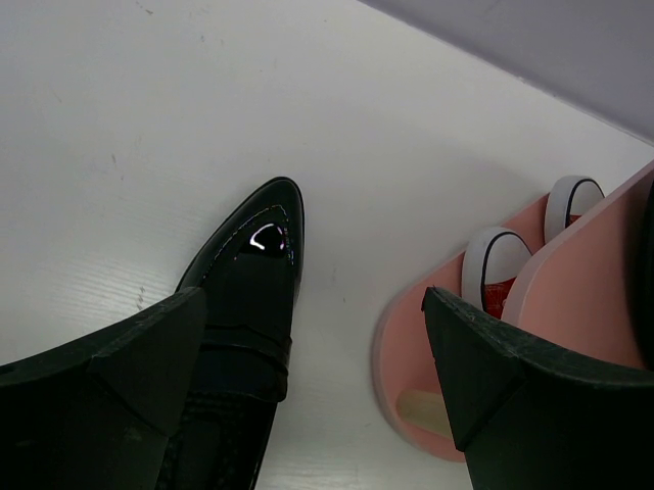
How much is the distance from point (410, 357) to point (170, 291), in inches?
It comes to 8.7 in.
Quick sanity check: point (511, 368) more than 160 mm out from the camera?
Nope.
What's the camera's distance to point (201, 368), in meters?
Looks like 0.262 m.
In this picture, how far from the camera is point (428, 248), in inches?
Around 17.0 in.
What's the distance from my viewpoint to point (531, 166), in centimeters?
The depth is 50.9 cm.
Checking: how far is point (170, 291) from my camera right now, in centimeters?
About 33.8 cm.
